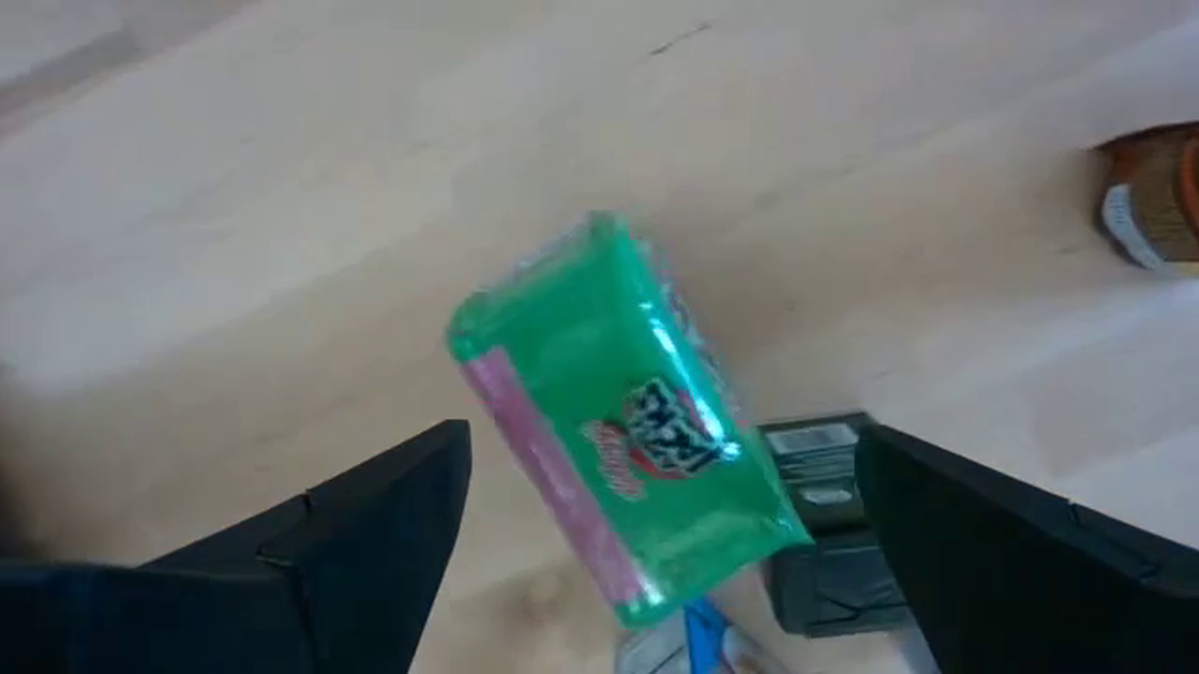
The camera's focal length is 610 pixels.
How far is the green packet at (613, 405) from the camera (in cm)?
11.4
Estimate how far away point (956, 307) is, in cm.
22.3
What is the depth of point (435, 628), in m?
0.25
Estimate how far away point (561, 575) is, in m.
0.25
